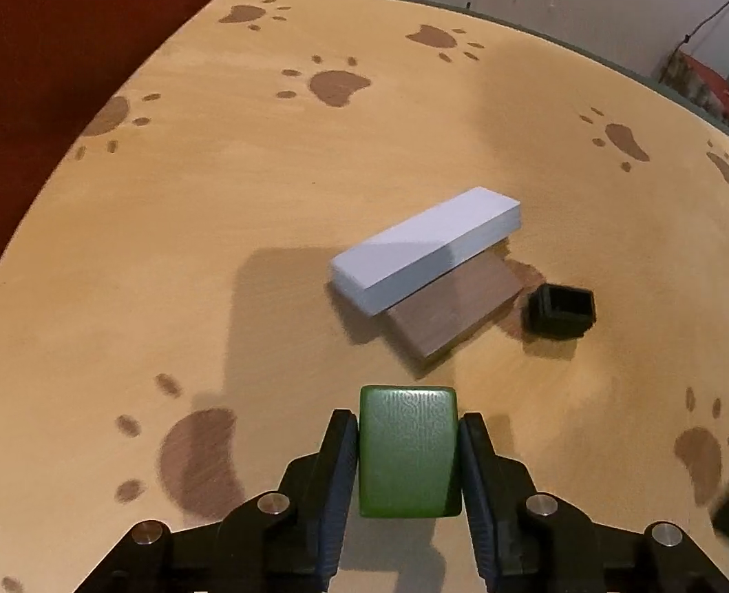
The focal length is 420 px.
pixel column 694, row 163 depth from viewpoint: 28 centimeters
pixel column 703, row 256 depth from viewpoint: 23 centimeters
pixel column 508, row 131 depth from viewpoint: 25 centimeters
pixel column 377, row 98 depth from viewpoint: 25 centimeters
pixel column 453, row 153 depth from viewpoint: 24 centimeters
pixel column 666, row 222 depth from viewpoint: 24 centimeters
